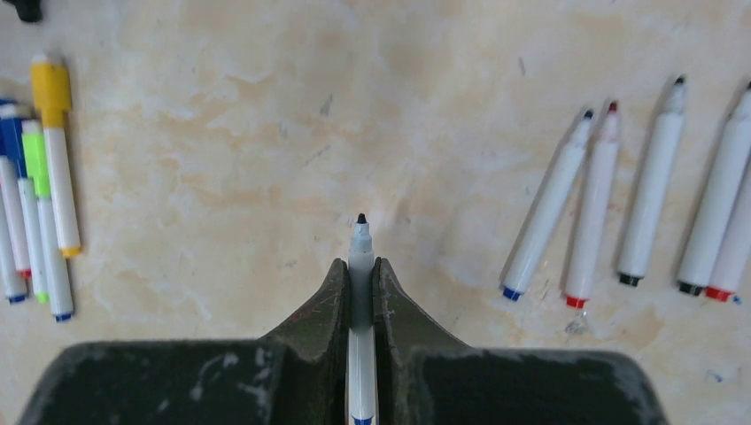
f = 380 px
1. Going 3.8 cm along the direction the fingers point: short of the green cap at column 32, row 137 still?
yes
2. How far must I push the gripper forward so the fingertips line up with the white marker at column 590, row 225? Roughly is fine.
2 cm
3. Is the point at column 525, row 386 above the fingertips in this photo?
no
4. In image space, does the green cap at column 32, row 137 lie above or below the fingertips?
above
